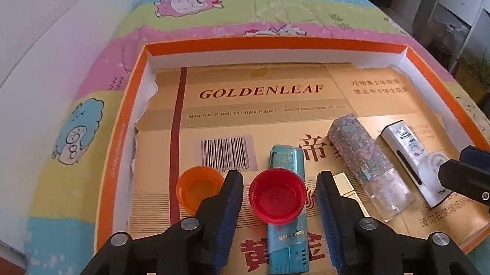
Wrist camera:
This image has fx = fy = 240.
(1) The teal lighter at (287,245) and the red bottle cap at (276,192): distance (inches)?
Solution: approx 1.2 in
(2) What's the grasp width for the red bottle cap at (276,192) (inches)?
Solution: Around 1.2 in, I'd say.
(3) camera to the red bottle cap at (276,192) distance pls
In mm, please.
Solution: It's roughly 128 mm from the lens.
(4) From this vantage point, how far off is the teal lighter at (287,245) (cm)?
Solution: Its depth is about 11.7 cm.
